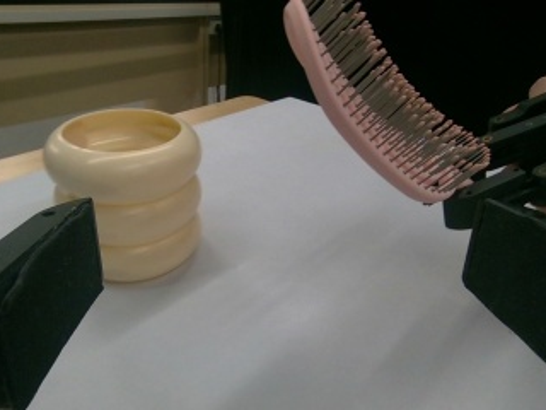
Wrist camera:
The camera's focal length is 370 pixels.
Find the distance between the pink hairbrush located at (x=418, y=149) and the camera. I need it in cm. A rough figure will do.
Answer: Roughly 16 centimetres.
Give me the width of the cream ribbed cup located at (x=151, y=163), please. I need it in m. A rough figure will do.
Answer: The cream ribbed cup located at (x=151, y=163): about 0.10 metres.
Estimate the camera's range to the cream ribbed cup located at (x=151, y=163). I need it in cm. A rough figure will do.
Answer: That's 22 centimetres.
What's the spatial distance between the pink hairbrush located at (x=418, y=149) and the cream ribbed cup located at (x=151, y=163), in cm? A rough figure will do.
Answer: 15 centimetres
